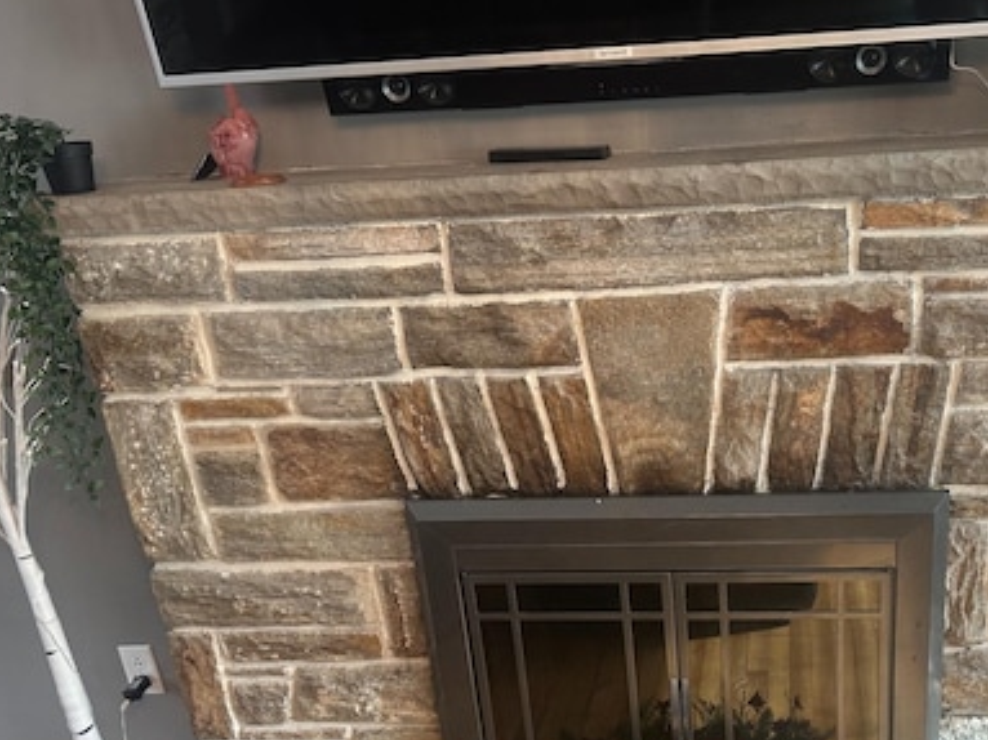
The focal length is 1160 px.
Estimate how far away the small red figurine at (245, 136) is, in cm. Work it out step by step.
Edges: (225, 86), (270, 185)
True size ≈ 17.0 cm
Size in pixels = √((270 − 225)² + (185 − 86)²) = 109 px
Depth = focal length × true size / size in pixels = 1160 × 17.0 / 109 = 180.9 cm
